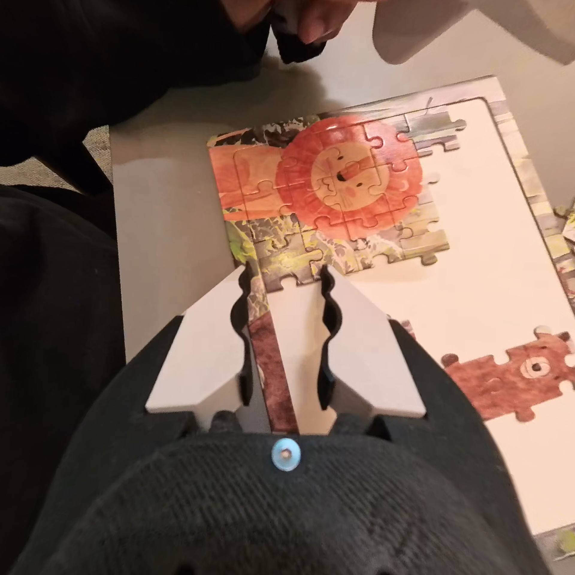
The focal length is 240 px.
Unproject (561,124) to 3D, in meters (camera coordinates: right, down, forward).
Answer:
(0.197, -0.117, 0.173)

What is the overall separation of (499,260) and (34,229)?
11.64 inches

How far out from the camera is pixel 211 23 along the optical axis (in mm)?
129

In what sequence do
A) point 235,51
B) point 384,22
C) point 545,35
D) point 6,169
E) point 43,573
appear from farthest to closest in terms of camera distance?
point 6,169 → point 235,51 → point 384,22 → point 545,35 → point 43,573

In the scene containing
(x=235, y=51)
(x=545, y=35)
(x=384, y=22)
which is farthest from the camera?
(x=235, y=51)

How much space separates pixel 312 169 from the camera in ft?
0.55

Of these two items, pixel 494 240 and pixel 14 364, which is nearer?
pixel 14 364

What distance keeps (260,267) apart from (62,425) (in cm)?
13.4

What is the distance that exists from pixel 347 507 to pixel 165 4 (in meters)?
0.21

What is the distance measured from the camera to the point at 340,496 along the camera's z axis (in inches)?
1.74

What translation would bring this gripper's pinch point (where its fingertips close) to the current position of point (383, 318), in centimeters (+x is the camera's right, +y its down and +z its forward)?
(3.7, 2.6, -6.0)

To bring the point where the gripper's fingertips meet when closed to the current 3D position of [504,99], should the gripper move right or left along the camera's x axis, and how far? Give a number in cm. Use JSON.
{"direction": "right", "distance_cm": 15.8}

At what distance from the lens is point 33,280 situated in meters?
0.14

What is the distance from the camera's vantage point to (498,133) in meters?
0.17

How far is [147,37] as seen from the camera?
134 millimetres

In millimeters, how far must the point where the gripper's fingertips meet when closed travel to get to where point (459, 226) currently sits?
120

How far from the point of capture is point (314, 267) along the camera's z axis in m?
0.16

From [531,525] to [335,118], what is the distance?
27.9 centimetres

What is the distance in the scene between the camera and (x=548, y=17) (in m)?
0.08

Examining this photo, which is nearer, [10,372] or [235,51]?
[10,372]

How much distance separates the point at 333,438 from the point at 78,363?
0.16m

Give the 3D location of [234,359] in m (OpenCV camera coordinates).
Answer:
(-0.016, 0.022, 0.075)

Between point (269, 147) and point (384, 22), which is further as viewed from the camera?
point (269, 147)

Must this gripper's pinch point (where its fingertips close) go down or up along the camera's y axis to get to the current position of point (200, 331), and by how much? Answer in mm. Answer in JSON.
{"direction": "down", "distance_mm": 30}

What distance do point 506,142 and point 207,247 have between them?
223 millimetres

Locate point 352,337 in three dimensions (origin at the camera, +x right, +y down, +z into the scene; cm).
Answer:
(2.3, 1.7, 8.4)

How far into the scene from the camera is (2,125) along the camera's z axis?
0.18 metres
